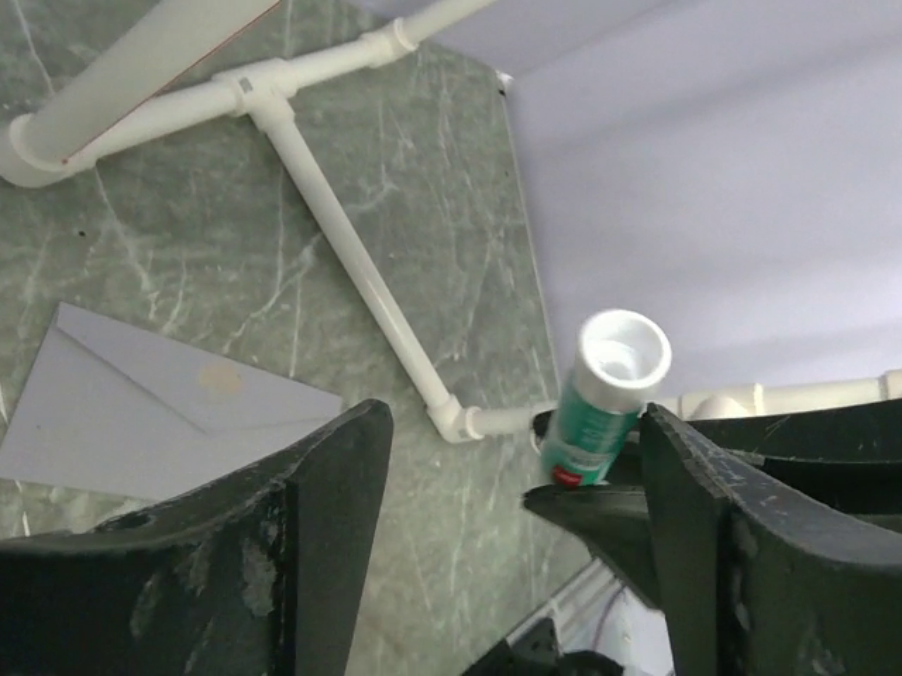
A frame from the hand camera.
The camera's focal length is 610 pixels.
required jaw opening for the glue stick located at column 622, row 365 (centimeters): 1.9
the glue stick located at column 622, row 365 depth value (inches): 5.3
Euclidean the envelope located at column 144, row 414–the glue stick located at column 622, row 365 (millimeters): 400
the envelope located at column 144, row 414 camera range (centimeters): 41.0
